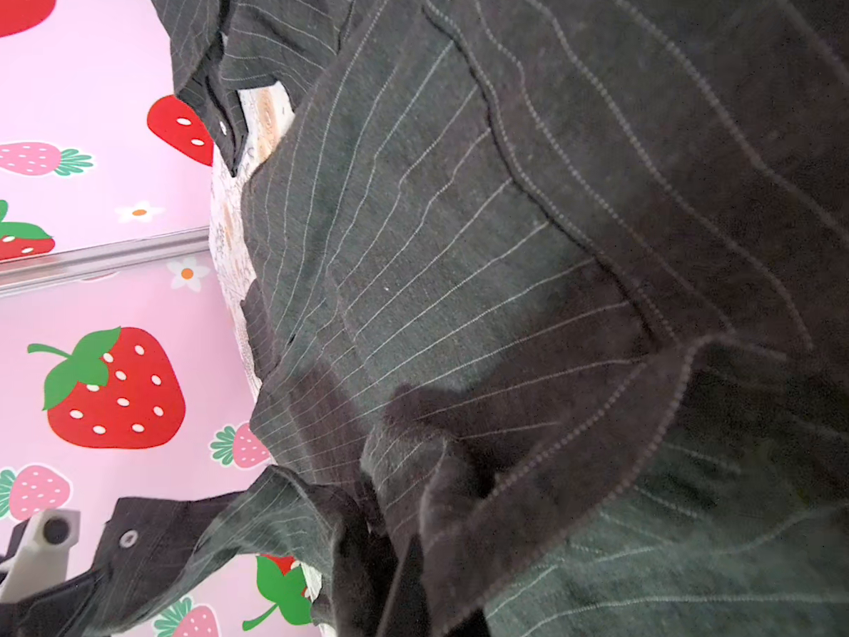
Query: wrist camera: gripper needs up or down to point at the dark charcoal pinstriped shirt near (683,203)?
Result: Up in the wrist-cam view.
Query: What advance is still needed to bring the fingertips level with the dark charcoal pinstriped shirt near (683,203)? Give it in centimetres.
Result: 1.0 centimetres along the approach axis.
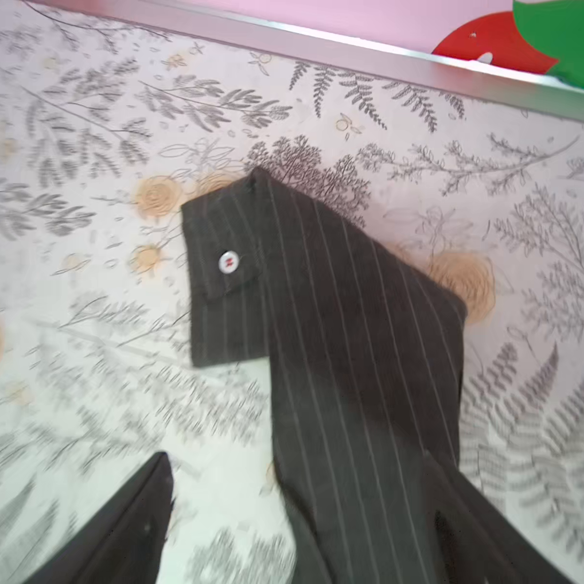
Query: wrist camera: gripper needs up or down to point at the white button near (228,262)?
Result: Up in the wrist-cam view.
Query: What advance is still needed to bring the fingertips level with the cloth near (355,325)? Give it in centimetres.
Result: 7.3 centimetres along the approach axis.
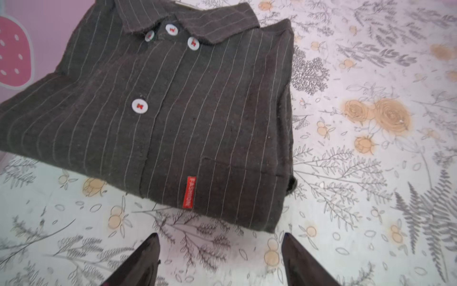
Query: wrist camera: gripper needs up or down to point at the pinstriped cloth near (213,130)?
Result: Up in the wrist-cam view.
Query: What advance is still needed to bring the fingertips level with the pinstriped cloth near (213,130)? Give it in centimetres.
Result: 5.7 centimetres along the approach axis.
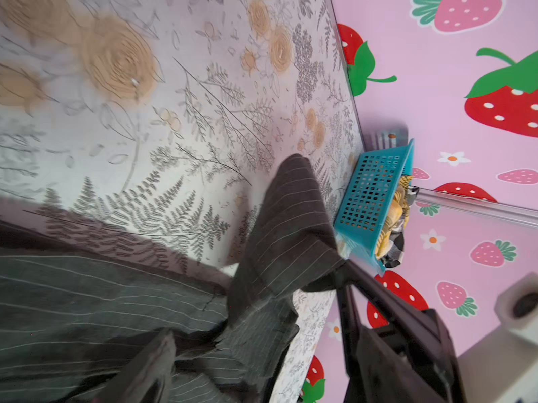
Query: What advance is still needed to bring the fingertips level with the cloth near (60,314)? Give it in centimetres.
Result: 3.8 centimetres along the approach axis.
